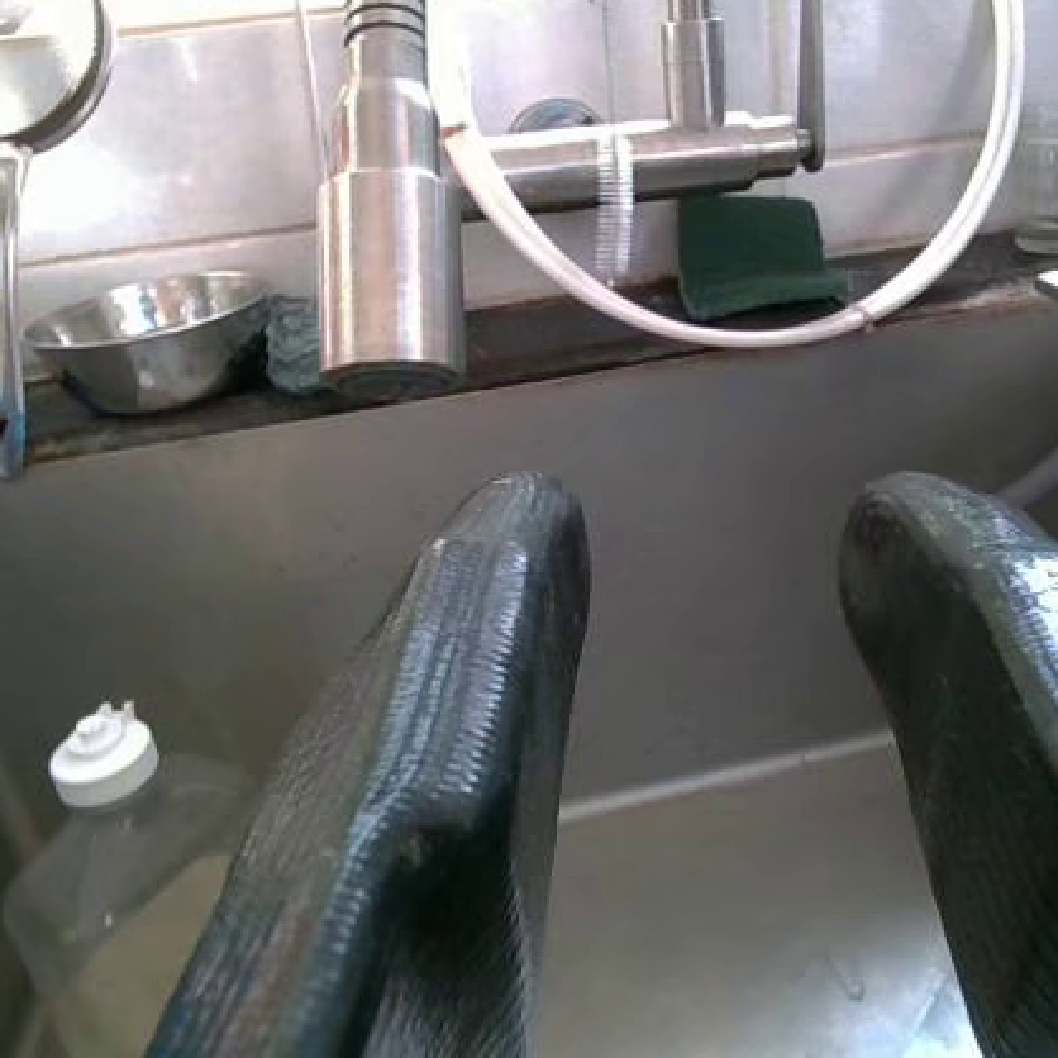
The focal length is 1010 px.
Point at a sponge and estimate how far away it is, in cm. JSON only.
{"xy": [747, 249], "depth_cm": 43.2}
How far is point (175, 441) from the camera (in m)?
0.361
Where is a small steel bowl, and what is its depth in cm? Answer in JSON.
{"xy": [150, 348], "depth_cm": 35.9}
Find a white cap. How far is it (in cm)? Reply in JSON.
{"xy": [105, 760], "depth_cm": 30.4}
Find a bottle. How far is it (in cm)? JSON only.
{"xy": [105, 912], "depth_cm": 30.5}
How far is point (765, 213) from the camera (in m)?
0.439
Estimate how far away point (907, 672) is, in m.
0.086
